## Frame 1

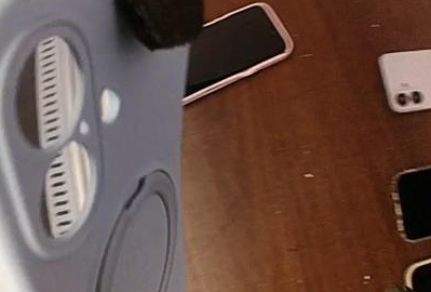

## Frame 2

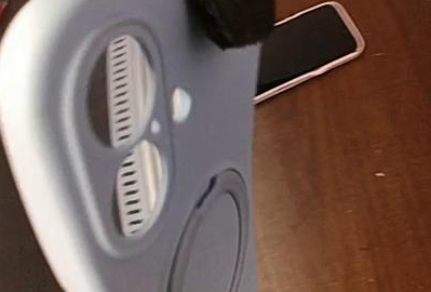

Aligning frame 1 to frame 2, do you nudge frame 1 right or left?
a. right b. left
a
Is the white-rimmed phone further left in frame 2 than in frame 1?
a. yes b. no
b
